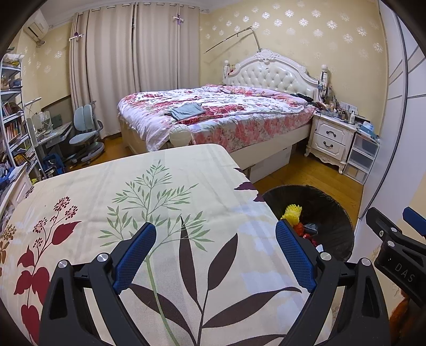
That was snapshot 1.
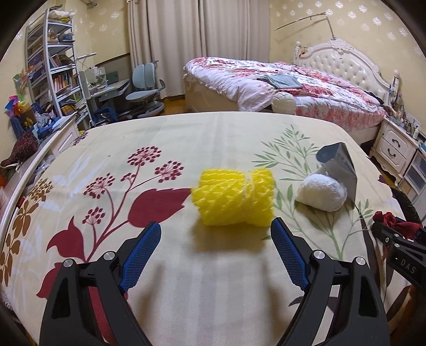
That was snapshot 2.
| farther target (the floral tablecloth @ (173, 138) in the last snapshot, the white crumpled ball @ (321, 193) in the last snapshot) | the floral tablecloth |
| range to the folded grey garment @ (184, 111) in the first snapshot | 0.781 m |
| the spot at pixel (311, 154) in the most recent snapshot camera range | 0.228 m |
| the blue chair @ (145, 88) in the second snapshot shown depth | 1.967 m |
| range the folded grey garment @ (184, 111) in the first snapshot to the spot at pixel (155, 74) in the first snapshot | 2.361 m |
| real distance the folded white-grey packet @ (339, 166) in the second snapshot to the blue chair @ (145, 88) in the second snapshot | 2.520 m |
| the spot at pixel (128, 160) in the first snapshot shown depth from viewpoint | 0.411 m |
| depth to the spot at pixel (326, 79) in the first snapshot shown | 1.388 m |
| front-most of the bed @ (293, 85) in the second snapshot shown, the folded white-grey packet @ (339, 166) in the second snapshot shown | the folded white-grey packet |
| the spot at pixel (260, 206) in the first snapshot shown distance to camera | 0.276 m |
